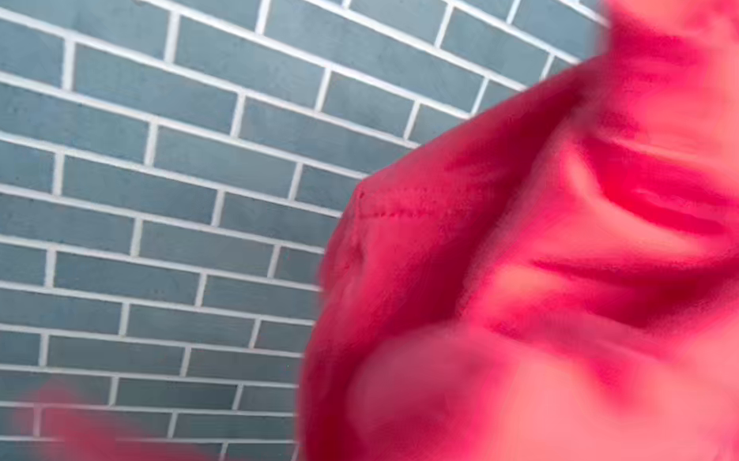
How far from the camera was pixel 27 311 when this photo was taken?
0.49 metres

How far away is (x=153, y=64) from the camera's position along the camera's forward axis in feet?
1.47

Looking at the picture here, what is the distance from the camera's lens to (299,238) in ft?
1.80

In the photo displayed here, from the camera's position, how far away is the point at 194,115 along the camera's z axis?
47.1cm

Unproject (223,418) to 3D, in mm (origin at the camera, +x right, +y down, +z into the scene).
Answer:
(-168, 207, 609)

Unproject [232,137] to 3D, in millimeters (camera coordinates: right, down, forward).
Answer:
(-119, -72, 488)

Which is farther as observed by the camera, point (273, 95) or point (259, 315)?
point (259, 315)

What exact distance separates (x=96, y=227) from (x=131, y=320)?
0.314ft

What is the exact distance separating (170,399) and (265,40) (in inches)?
14.19

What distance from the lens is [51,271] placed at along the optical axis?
48.1cm

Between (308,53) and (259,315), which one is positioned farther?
(259,315)

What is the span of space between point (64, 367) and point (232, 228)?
20.5 cm

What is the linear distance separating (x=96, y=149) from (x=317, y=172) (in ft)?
0.61

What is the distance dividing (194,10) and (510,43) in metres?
0.29

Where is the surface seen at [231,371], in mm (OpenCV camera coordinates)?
(-151, 150, 587)

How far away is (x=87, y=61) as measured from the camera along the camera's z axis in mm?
431

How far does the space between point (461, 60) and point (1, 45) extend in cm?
37.2

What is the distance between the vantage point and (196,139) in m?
0.48

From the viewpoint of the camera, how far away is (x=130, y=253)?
19.60 inches

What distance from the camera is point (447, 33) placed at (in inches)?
20.35
